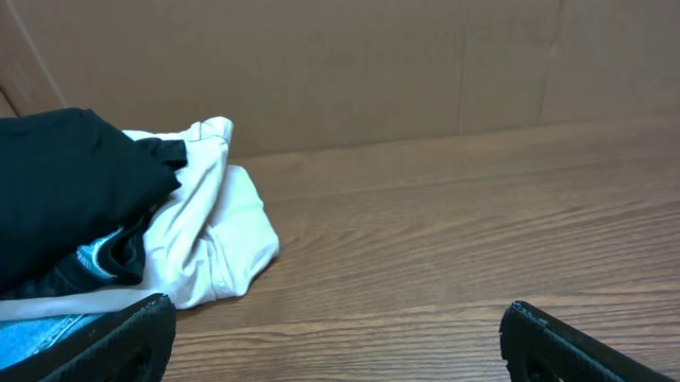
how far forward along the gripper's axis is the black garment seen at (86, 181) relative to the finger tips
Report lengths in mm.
Roughly 203 millimeters ahead of the tips.

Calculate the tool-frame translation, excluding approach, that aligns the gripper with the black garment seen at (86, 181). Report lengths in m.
The gripper should go 0.225 meters left and 0.053 meters down.

